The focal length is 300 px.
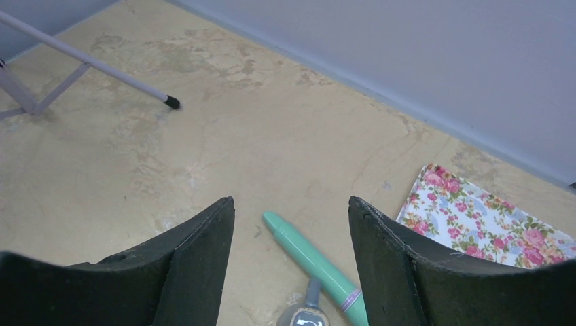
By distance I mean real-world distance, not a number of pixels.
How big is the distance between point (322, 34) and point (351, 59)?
79 mm

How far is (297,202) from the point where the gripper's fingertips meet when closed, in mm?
335

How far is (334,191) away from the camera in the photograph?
0.498 m

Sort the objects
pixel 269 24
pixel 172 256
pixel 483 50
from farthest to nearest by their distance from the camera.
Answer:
pixel 269 24 > pixel 483 50 > pixel 172 256

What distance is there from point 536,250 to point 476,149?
198mm

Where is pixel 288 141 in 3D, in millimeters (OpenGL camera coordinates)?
(-10, 47, -543)

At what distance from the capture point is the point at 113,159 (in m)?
0.497

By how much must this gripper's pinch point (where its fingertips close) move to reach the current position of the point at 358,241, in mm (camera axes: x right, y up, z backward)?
(30, -6, 22)

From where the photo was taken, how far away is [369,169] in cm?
52.5

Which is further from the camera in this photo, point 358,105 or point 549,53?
point 358,105

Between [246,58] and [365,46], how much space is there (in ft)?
0.840

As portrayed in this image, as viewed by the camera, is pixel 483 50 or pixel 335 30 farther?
pixel 335 30

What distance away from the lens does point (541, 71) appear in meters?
0.449

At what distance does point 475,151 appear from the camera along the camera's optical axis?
22.27 inches

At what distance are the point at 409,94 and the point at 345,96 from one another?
13.2 centimetres

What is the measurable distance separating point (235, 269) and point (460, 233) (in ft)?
1.171

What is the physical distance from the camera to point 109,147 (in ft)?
1.669

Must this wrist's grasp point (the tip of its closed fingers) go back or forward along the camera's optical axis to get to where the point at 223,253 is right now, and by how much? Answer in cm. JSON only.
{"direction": "back", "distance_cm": 2.3}

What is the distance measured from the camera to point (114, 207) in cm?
45.4

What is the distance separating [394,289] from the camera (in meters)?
0.083

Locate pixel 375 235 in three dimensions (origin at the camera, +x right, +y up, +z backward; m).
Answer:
(0.028, -0.023, -0.101)

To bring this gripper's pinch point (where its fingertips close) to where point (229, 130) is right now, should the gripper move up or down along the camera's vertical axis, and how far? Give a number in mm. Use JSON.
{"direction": "up", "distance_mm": 93}

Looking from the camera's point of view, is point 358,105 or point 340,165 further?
point 358,105

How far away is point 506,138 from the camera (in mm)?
562

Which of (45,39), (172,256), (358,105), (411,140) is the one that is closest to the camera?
(172,256)

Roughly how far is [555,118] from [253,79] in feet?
1.803

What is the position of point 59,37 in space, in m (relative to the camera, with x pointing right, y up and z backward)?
(-0.517, 0.287, -0.644)
